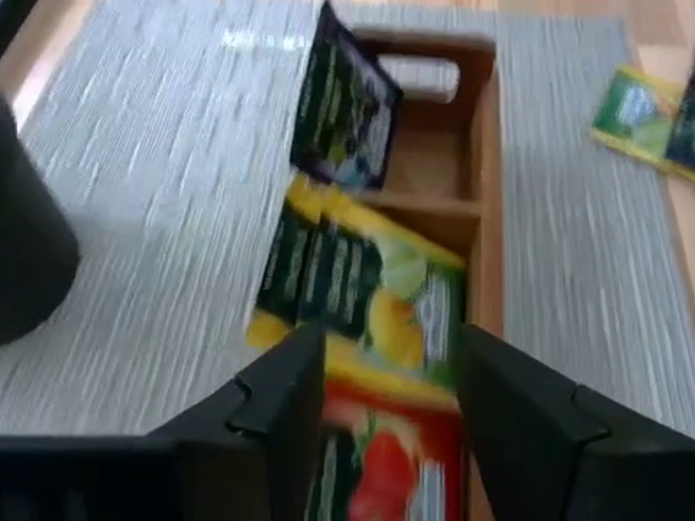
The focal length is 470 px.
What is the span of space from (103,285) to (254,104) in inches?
5.28

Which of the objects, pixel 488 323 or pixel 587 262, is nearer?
pixel 488 323

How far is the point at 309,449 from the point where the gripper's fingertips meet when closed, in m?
0.035

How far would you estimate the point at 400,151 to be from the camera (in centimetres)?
24.9

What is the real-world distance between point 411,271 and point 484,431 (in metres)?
0.109

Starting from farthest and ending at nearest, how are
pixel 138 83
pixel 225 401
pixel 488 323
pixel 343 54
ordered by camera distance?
pixel 138 83 → pixel 343 54 → pixel 488 323 → pixel 225 401

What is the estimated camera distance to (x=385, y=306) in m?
0.178

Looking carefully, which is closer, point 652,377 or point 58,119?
point 652,377

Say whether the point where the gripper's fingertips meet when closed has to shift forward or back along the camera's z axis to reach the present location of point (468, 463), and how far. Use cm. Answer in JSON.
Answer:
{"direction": "forward", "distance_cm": 4.1}

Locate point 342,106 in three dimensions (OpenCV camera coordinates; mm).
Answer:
(-2, -63, 193)

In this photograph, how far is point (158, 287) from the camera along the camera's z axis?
9.05 inches

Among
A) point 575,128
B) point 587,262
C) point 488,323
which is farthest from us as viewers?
point 575,128

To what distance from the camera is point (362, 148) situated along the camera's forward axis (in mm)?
208

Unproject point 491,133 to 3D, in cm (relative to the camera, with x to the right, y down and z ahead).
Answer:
(6.4, -5.6, 20.7)

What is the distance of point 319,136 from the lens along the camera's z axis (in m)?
0.182

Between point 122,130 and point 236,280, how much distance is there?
0.124 metres

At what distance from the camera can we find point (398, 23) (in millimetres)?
314

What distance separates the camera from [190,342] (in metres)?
0.217

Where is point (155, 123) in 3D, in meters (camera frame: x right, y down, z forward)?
(-0.113, -0.081, 0.278)

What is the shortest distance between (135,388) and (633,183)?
10.68 inches

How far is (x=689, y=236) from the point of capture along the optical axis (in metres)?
0.234

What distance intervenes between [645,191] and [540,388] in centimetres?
22.7

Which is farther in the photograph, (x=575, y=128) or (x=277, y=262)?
(x=575, y=128)

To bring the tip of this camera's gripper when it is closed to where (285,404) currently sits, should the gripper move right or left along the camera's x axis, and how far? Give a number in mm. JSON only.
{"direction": "left", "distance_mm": 21}

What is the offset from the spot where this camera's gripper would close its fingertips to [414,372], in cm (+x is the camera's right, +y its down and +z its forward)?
(1.3, 2.2, 6.4)

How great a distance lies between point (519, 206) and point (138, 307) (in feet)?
0.651

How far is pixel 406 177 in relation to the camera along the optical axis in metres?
0.244
